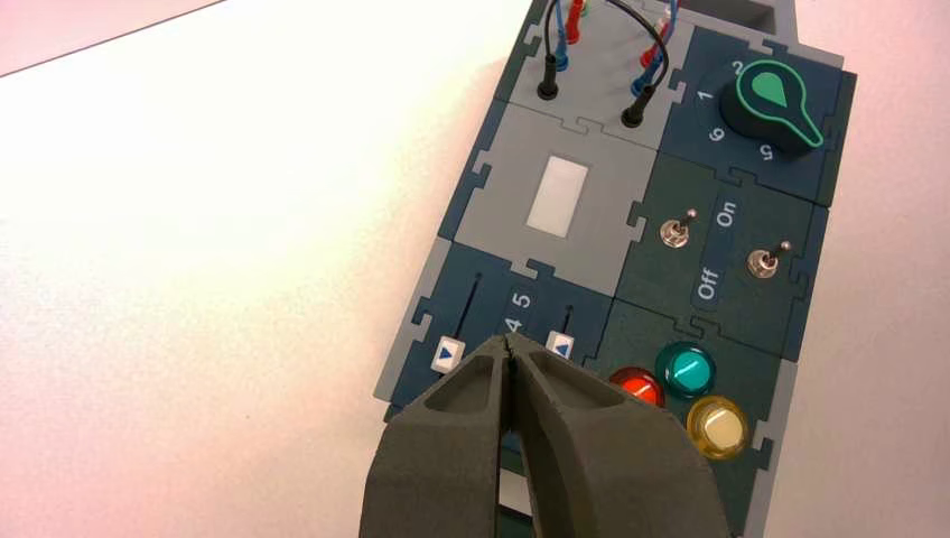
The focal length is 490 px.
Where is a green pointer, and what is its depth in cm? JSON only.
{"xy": [763, 109], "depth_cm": 28.6}
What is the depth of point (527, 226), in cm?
29.1
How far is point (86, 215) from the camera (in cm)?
38.6
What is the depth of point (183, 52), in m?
0.42
